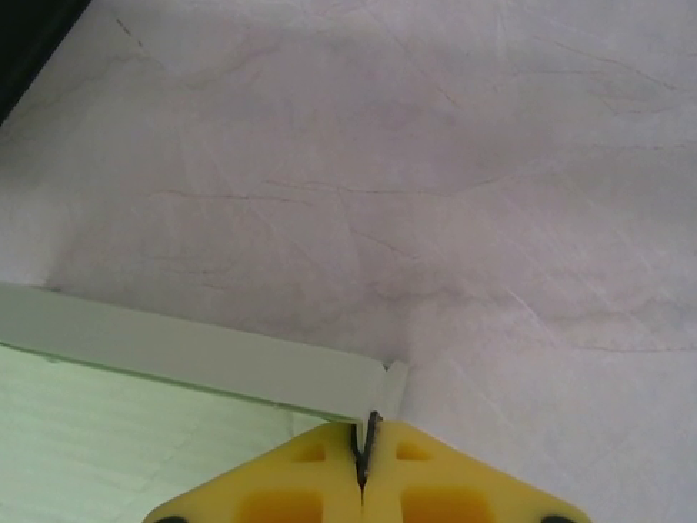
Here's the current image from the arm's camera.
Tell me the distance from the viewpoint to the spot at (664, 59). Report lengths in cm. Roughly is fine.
21cm.

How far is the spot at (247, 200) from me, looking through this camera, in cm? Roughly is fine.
23cm.

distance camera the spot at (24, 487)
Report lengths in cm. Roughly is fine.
14cm.

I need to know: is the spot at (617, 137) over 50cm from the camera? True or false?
False.

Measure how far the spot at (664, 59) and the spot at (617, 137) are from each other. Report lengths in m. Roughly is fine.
0.04m.

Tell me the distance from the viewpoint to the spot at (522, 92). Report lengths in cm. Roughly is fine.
21cm.

